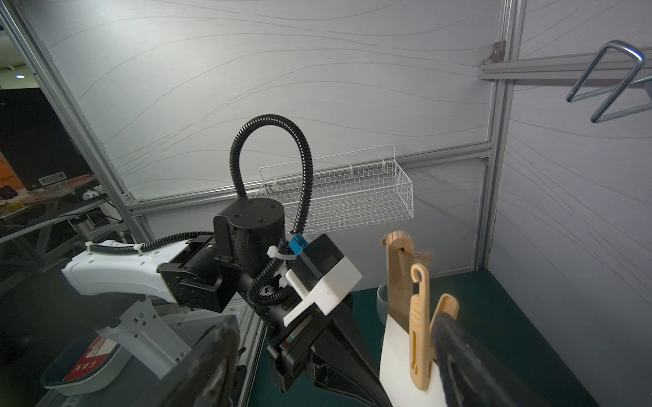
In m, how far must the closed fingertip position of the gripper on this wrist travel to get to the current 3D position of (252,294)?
0.15

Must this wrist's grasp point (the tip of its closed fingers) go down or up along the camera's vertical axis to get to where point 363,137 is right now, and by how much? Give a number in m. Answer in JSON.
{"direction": "up", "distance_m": 0.195}

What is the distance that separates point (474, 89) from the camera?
1.797 feet

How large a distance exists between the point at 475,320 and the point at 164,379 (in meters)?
0.75

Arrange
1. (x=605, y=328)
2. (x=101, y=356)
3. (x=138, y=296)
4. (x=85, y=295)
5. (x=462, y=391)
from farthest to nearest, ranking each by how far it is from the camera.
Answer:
(x=101, y=356), (x=605, y=328), (x=138, y=296), (x=85, y=295), (x=462, y=391)

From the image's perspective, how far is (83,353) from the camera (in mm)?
646

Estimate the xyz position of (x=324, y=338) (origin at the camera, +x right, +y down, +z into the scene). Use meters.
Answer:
(-0.008, 0.117, 0.205)

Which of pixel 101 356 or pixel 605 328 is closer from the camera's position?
pixel 605 328

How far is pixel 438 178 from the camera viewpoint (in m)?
0.64

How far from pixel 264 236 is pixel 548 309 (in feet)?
2.20

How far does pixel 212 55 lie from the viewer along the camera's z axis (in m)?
0.50

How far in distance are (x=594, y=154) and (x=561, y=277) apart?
0.25 metres

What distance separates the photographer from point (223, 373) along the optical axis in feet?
0.27

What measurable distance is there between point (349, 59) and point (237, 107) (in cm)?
28.0

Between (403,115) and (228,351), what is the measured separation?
0.58m

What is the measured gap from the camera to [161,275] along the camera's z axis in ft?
0.85

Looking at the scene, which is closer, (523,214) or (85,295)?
(85,295)

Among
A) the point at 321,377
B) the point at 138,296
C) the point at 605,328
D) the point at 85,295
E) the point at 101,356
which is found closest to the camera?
the point at 321,377

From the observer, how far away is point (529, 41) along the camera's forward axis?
1.526 feet

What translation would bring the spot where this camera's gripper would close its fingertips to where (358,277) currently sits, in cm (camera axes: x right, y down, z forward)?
(1.9, 0.9, 9.0)

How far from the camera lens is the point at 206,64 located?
0.50 metres

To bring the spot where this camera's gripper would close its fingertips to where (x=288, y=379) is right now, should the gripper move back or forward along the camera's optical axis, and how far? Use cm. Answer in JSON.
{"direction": "forward", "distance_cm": 10.2}

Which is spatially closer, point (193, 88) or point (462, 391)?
point (462, 391)

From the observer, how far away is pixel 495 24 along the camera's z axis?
0.50 meters

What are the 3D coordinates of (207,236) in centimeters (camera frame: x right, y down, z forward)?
(-16.2, 4.6, 29.3)

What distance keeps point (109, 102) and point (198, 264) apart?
1.768 ft

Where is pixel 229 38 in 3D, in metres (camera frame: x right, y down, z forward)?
(-0.223, -0.319, 0.487)
